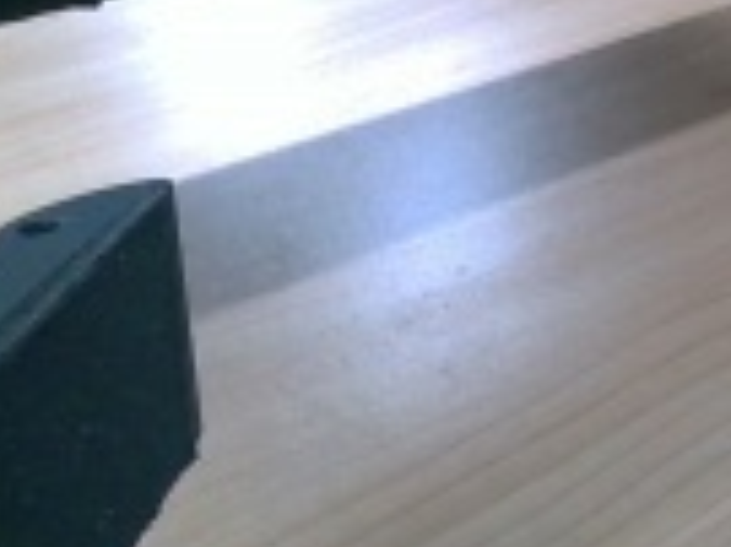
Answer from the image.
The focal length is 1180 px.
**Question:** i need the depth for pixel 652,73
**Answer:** 363 mm

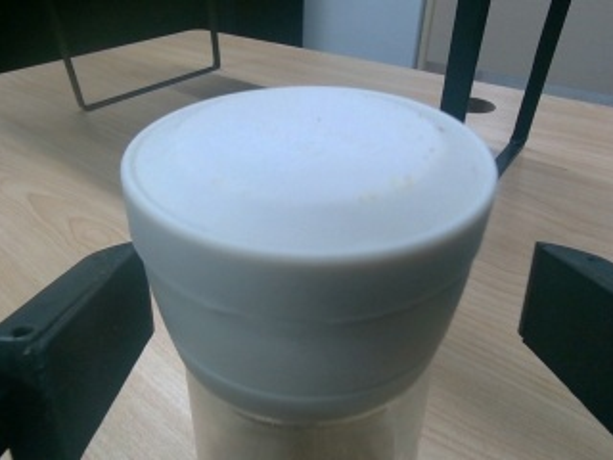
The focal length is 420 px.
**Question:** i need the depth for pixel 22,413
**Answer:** 56 mm

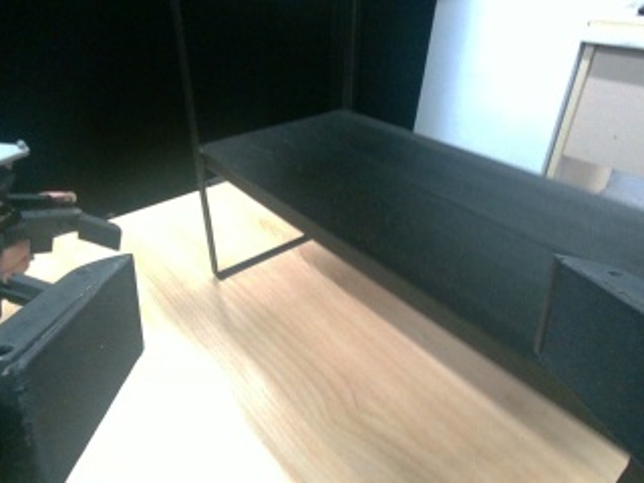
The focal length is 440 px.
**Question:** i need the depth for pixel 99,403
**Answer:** 75 mm

